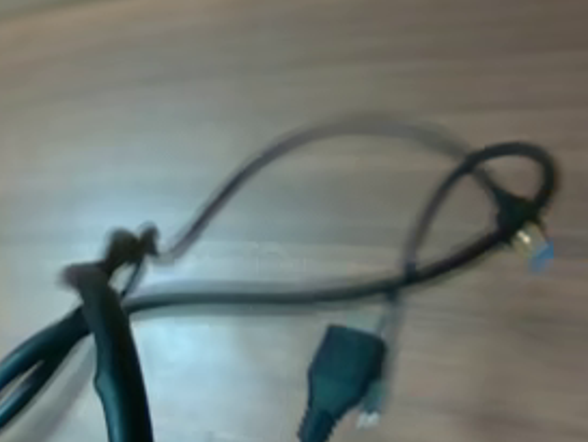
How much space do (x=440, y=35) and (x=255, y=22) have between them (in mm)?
146

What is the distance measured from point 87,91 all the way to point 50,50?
74 mm

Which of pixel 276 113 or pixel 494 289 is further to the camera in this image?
pixel 276 113

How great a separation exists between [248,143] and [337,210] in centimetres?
9.1

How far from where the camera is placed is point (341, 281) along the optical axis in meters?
0.492

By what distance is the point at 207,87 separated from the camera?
575 millimetres

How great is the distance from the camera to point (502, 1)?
0.507m

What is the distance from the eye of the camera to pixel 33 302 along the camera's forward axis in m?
0.579

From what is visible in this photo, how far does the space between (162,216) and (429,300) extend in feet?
0.702

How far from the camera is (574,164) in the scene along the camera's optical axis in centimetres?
46.4

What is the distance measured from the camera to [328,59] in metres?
0.542

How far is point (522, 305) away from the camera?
1.482 ft

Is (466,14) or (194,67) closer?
(466,14)

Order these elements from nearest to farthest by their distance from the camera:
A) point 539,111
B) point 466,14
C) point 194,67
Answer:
1. point 539,111
2. point 466,14
3. point 194,67

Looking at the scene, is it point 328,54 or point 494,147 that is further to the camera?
point 328,54

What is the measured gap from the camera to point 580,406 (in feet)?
1.402

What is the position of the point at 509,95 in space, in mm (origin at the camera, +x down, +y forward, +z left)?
(-80, 489, -133)

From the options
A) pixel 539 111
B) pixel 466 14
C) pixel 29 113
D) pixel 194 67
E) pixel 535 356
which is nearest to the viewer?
pixel 535 356

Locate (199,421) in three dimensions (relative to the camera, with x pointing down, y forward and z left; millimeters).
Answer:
(144, 498, 68)

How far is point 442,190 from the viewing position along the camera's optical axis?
486mm

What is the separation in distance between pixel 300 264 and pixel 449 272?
98mm

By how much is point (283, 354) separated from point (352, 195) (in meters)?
0.120

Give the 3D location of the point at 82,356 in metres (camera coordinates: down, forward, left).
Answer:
(0.111, 0.547, 0.170)
